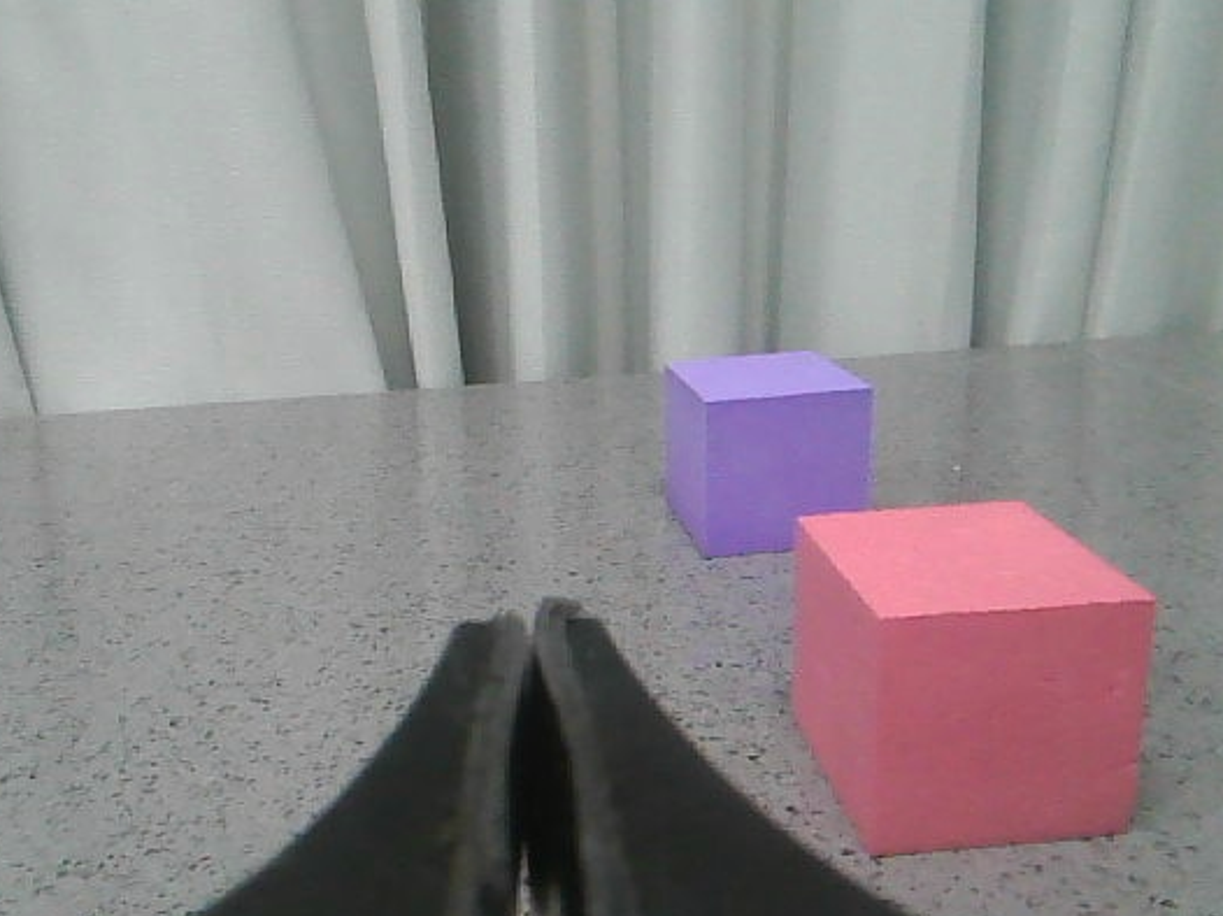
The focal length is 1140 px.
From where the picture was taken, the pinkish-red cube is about 24 cm away.
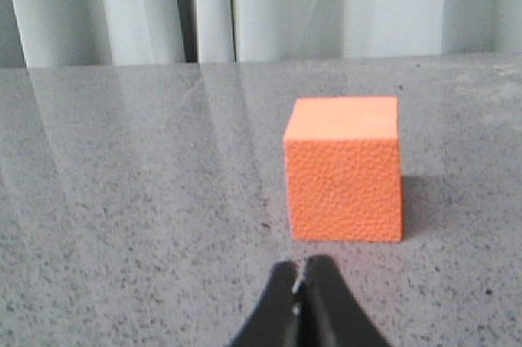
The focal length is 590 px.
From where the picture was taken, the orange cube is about 29 cm away.
